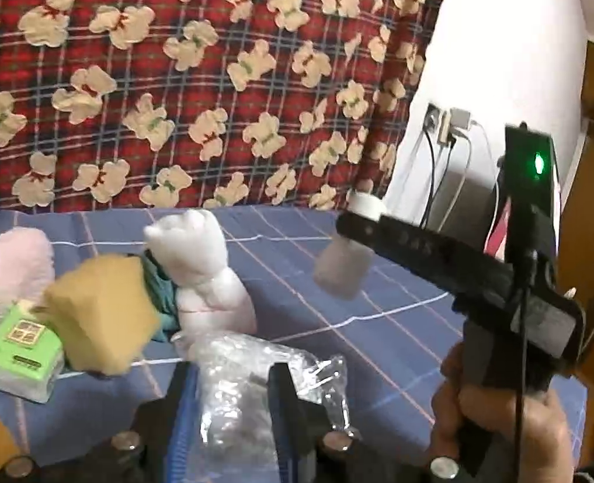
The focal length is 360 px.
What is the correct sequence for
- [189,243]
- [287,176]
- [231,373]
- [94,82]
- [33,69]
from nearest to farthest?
[231,373] → [189,243] → [33,69] → [94,82] → [287,176]

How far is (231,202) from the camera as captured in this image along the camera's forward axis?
572 millimetres

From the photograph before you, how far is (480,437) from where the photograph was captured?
5.83 inches

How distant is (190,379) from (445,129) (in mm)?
956

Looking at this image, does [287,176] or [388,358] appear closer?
[388,358]

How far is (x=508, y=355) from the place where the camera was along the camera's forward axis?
153 mm

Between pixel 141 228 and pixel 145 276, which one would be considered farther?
pixel 141 228

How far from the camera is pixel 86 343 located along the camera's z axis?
0.565ft

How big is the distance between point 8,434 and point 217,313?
0.524 ft

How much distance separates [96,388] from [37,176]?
0.31 metres

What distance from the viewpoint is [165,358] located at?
8.95 inches

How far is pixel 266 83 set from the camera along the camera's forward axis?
506 mm

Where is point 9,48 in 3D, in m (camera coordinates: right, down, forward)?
(-0.286, -0.223, 0.246)

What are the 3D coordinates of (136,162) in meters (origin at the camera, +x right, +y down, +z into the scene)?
(-0.211, -0.112, 0.438)

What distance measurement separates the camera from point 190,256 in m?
0.22

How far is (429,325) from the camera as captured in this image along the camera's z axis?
0.41 m

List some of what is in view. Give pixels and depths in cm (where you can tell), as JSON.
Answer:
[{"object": "crinkled clear plastic packet", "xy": [242, 392]}, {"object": "green tissue pack", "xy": [23, 350], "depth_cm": 15.3}, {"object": "blue checked cloth", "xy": [359, 339], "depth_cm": 33.0}, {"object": "yellow sponge", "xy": [101, 316], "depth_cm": 17.3}, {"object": "red bear-print blanket", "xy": [101, 36], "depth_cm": 31.6}]

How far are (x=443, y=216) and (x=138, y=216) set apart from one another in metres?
0.76
